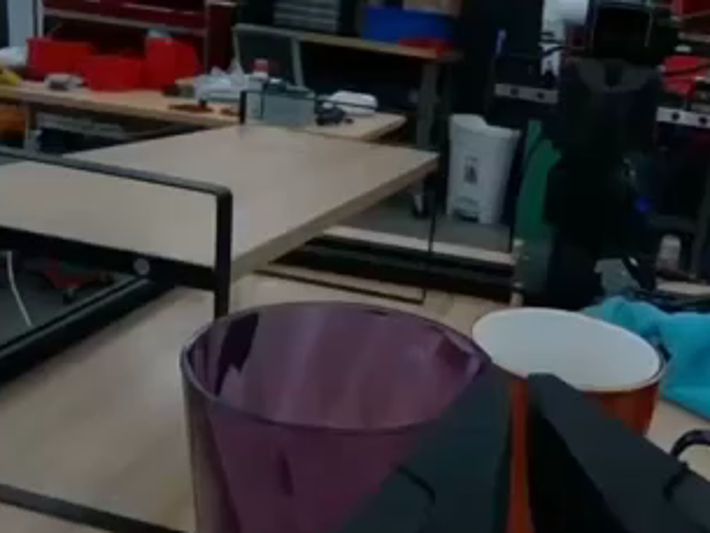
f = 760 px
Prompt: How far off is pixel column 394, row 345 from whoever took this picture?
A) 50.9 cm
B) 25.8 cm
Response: B) 25.8 cm

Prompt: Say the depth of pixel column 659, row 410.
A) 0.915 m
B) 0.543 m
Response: B) 0.543 m

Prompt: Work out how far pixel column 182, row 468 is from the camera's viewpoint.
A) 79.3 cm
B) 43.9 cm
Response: B) 43.9 cm

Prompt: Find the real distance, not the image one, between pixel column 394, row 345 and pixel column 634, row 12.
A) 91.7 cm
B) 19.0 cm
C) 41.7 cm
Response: C) 41.7 cm

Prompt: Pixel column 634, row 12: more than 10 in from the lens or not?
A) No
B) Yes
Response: B) Yes

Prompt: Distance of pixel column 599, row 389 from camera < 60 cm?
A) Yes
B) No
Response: A) Yes

